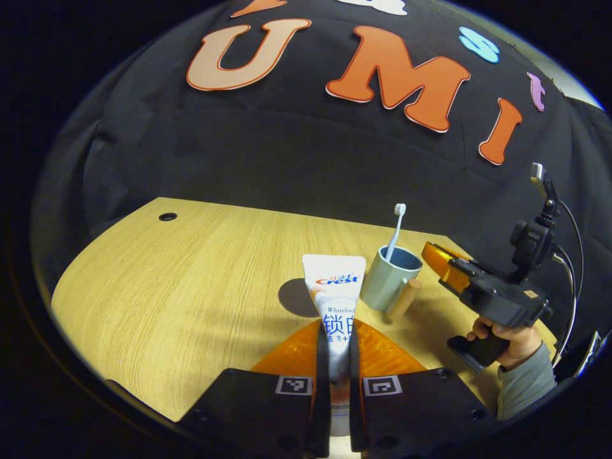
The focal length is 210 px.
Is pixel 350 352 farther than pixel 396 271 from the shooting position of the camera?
No

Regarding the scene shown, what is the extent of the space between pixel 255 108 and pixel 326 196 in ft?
1.170

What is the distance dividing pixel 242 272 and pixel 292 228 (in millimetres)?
252

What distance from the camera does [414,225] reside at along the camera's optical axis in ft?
2.191

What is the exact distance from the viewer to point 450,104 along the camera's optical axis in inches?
14.58

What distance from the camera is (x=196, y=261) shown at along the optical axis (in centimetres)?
37.1

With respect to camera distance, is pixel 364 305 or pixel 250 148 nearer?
pixel 364 305

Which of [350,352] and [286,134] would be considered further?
[286,134]

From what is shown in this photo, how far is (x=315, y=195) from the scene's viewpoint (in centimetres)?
60.1

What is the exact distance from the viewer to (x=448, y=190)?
1.859 feet

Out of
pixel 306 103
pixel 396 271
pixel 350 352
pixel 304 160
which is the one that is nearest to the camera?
pixel 350 352

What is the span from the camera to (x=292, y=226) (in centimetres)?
60.4

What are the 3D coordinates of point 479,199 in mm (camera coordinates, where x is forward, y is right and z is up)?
(571, 656, 144)

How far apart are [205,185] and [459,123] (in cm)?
80.6

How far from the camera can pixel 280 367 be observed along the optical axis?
0.238ft

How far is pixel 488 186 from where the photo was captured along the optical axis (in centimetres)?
53.0

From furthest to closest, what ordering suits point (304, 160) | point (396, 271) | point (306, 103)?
point (304, 160) → point (306, 103) → point (396, 271)

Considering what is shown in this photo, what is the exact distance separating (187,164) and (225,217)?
0.224 metres

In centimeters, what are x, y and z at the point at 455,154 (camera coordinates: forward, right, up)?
(47.8, 45.9, 28.1)

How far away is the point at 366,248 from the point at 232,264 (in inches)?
14.00

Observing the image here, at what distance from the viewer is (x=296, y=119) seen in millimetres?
448

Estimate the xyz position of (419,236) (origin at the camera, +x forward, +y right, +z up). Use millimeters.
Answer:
(650, 405, -28)
